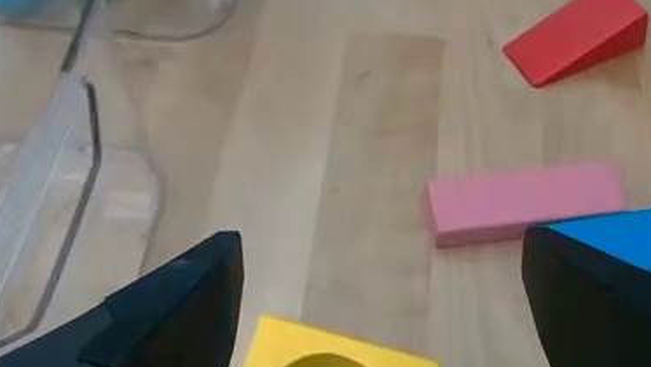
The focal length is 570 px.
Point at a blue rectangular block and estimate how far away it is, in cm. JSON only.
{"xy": [650, 235], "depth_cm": 20.8}
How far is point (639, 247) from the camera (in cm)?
20.5
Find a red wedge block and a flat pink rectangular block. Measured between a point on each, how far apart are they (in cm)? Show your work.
Red wedge block: pixel (576, 30), depth: about 26.2 cm
Flat pink rectangular block: pixel (520, 201), depth: about 21.8 cm
Gap in the image plane: about 8.7 cm
Depth gap = 26.2 - 21.8 = 4.4 cm
Total distance = sqrt(gap in the image plane^2 + depth gap^2) = sqrt(8.7^2 + 4.4^2) = 9.7 cm
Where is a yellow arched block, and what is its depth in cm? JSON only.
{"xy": [346, 343], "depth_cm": 17.6}
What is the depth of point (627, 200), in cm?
23.0
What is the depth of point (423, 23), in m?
0.29
